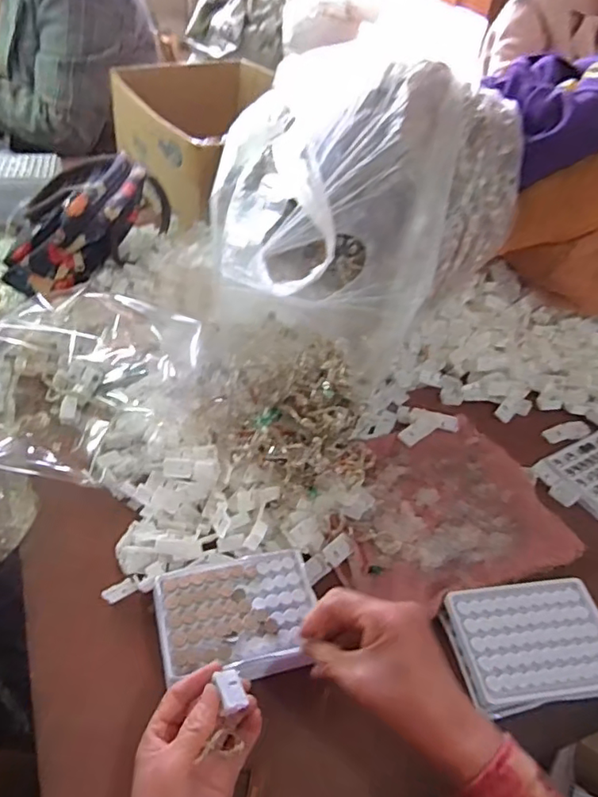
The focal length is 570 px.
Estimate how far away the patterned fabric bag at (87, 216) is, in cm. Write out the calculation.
Endpoints: (3, 280), (157, 181)
Actual size: about 24.8 cm
Size in pixels = sqrt((157 - 3)^2 + (280 - 181)^2) = 183 px
Depth = focal length * actual size / size in pixels = 570 * 24.8 / 183 = 77.2 cm
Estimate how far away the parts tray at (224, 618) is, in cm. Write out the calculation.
Endpoints: (153, 601), (316, 601)
Actual size: about 13.4 cm
Size in pixels = 316 - 153 = 163 px
Depth = focal length * actual size / size in pixels = 570 * 13.4 / 163 = 46.9 cm
